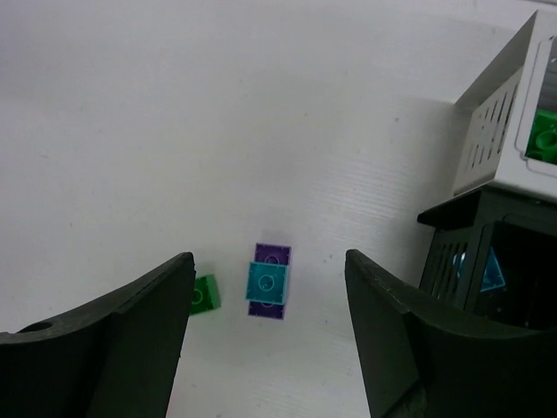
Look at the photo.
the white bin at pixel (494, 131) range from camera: 24.2cm
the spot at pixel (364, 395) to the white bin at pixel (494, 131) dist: 23.9cm
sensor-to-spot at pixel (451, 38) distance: 33.8cm
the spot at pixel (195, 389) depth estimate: 32.2cm
